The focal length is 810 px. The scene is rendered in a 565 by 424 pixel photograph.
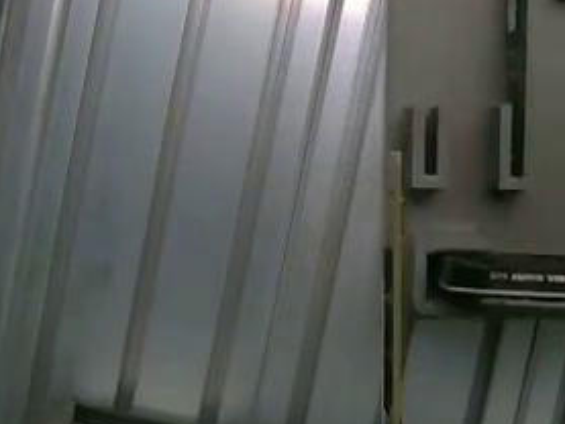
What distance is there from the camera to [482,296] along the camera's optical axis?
11.14 inches

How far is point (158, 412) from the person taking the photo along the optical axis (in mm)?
371

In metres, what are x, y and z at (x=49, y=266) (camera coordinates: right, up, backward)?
(-0.104, -0.024, -0.369)

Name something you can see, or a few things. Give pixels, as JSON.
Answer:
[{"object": "ram", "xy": [396, 314]}]

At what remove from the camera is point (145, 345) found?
0.37 meters

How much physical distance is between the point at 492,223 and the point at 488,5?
0.311 feet

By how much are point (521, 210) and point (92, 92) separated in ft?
0.64

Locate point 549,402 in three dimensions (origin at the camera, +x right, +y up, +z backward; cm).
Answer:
(12.3, -8.8, -36.2)

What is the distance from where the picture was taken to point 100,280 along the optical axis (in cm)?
36.8

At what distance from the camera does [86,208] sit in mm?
366

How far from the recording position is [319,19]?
35.4 cm

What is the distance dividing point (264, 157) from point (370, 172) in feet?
0.16

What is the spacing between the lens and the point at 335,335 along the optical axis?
0.36 metres

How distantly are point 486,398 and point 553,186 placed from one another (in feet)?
0.33

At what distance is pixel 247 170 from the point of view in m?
0.36
